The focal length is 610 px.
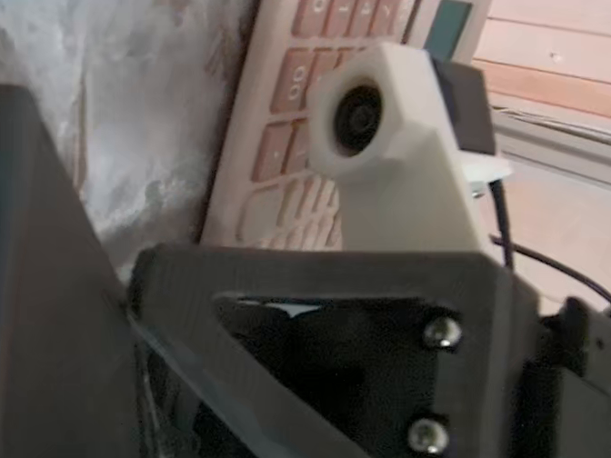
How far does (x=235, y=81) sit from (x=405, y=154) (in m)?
0.053

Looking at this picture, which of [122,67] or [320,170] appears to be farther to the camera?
[320,170]

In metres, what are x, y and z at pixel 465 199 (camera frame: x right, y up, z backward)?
(0.038, 0.006, -0.183)

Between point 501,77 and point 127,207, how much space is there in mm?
590

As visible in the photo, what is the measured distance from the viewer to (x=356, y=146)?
0.197 m

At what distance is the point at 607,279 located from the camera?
0.734m

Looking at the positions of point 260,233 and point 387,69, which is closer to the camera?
point 387,69

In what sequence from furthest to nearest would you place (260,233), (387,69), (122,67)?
(260,233) > (387,69) > (122,67)

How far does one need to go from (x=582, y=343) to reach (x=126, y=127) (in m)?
0.107

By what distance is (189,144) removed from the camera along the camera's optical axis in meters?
0.182

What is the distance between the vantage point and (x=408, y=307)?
13.9 centimetres

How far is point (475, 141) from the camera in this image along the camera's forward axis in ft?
0.664

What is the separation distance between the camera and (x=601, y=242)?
74.1cm

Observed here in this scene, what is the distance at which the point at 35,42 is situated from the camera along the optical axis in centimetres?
10.7

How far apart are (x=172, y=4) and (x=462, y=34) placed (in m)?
0.180

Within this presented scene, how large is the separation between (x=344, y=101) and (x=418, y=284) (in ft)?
0.254

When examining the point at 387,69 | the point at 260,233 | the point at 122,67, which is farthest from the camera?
the point at 260,233

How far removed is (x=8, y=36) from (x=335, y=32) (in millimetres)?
130

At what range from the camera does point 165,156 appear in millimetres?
170

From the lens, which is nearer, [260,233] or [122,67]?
[122,67]

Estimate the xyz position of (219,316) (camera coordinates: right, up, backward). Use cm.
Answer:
(-1.8, -1.7, -12.5)

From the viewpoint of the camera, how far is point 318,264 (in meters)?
0.135

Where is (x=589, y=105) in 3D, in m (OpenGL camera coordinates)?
(0.243, 0.101, -0.699)
